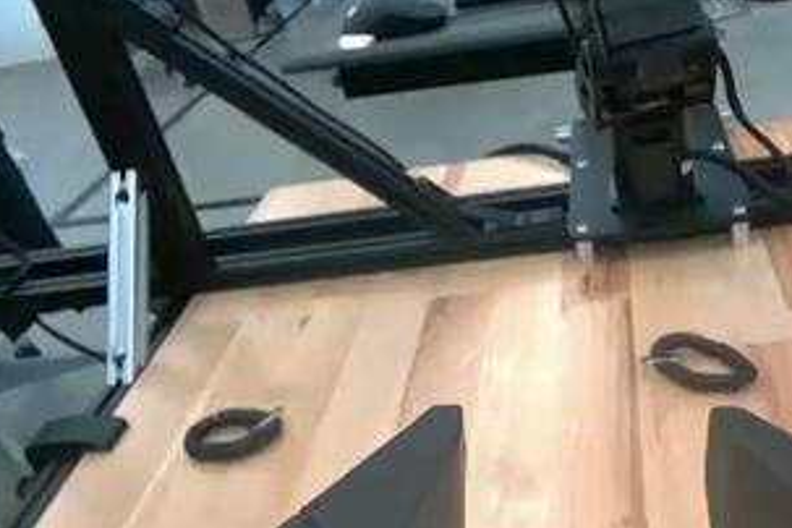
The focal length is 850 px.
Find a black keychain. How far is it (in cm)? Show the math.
Position in the image: (210, 448)
Edge pixels: (186, 435), (280, 435)
Apparent size = 280 - 186 = 94 px
Actual size ≈ 5.8 cm
Distance = focal length * actual size / apparent size = 850 * 5.8 / 94 = 52.4 cm
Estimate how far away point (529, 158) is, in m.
0.741
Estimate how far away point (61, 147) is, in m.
3.759
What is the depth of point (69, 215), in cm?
309.7
